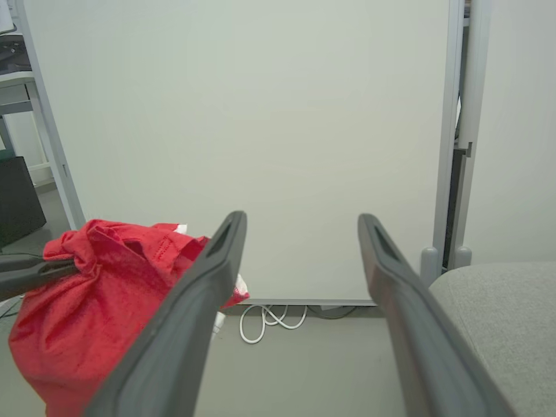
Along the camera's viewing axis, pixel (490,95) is 54.7 cm out.
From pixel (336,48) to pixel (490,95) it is 33.9 cm.
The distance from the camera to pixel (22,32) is 71.2 cm.
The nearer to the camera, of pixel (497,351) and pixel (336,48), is pixel (497,351).
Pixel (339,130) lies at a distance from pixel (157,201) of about 51.9 cm.
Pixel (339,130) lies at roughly 63.8 cm from the camera.
